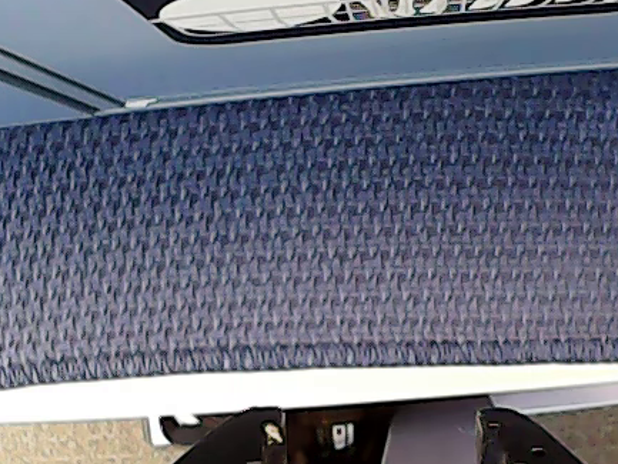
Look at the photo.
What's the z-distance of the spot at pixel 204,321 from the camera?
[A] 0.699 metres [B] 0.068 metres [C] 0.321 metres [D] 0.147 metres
[C]
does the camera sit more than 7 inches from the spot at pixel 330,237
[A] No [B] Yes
[B]
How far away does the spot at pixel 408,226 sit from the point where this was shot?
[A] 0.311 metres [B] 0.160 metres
[A]
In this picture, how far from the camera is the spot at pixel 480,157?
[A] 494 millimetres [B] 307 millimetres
[B]
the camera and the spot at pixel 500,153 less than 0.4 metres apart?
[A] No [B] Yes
[B]
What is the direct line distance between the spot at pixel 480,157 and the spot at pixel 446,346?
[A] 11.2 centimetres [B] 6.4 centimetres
[B]
